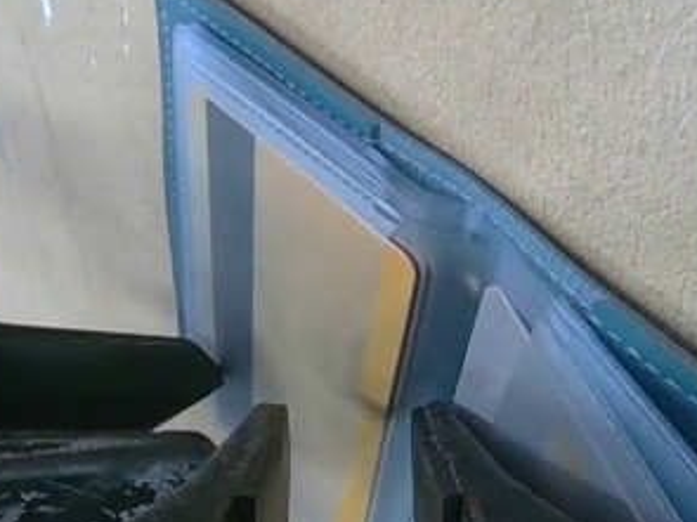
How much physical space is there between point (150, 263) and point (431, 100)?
0.123 meters

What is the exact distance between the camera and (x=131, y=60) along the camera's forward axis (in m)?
0.202

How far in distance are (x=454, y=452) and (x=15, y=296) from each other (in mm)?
277

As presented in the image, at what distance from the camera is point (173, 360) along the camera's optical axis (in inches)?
7.34

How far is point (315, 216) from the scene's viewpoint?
14.1 cm

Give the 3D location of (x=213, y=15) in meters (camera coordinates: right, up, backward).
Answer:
(-0.022, 0.040, -0.156)

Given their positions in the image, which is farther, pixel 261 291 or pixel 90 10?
pixel 90 10

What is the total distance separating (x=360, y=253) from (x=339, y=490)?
6.0cm

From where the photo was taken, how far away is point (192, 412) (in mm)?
234

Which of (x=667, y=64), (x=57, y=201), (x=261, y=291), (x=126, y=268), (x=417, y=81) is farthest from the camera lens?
(x=57, y=201)

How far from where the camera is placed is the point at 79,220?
267mm

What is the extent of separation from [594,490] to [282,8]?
89 millimetres

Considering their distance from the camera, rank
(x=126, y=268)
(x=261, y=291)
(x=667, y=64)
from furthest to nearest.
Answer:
1. (x=126, y=268)
2. (x=261, y=291)
3. (x=667, y=64)

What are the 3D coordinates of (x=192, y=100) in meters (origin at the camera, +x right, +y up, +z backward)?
(-0.026, 0.027, -0.157)

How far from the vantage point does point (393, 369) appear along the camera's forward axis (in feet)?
0.466

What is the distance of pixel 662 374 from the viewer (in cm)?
10.7

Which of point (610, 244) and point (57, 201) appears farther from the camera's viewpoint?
point (57, 201)

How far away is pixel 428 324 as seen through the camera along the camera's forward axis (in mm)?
133

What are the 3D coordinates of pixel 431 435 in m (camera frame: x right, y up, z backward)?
(0.011, -0.024, -0.125)

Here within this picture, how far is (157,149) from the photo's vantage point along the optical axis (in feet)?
0.686

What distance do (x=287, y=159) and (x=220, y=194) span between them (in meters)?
0.028

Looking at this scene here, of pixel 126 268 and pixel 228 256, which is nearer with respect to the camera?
pixel 228 256
